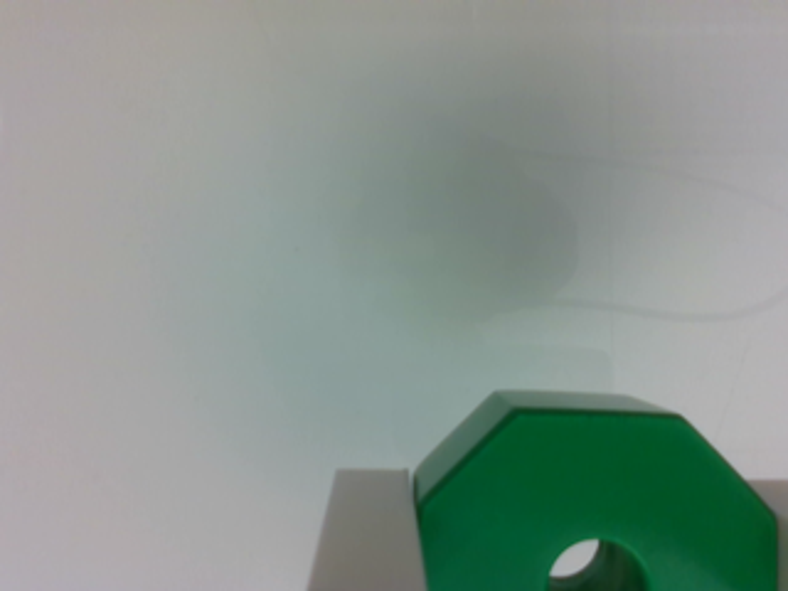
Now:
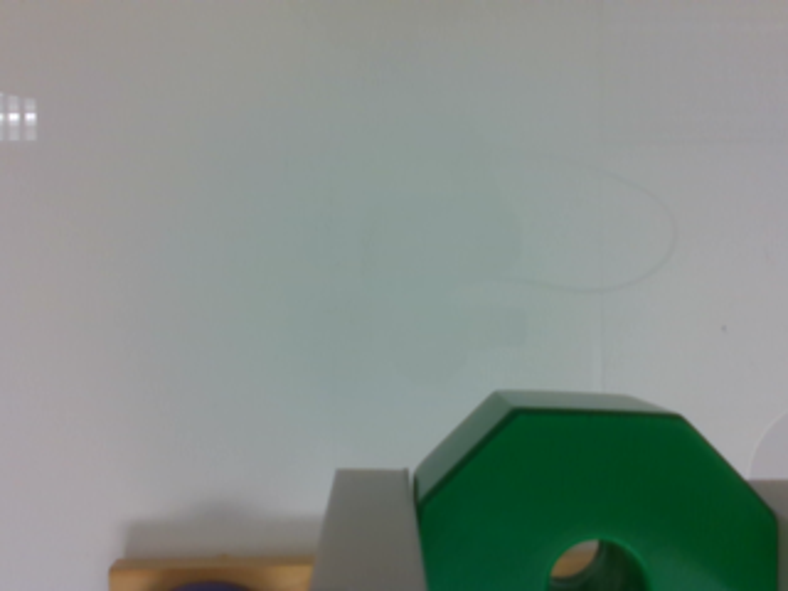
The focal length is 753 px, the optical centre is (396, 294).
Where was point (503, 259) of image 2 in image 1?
[560, 245]
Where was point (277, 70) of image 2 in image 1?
out of view
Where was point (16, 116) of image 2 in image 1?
out of view
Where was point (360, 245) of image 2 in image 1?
[338, 221]
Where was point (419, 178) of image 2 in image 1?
[430, 118]
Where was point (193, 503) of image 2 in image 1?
out of view
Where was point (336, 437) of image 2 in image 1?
[298, 523]
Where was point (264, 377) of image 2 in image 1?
[185, 430]
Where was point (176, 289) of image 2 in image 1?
[46, 289]
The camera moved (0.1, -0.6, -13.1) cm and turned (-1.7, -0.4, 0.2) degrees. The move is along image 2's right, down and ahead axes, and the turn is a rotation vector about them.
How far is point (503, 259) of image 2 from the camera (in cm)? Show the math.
Match in image 1: (560, 245)
Lens distortion: small
Corrected for the turn = (560, 245) rotated by (1.7, 0.4, -0.2) degrees = (566, 222)
Parallax in x = 566 − 503 = 63 px
Pixels from centre = 566 − 396 = 170 px
Depth = (focal length × move right − pixels from centre × move ahead) / parallax = (753 × 0.1 − 170 × (-13.1)) / 63 = (75.3 − (-2227)) / 63 = 2302.3 / 63 = 36.5 cm
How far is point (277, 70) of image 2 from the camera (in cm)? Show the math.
Match in image 1: out of view, so can't triangulate
Depth ≈ 35.9 cm
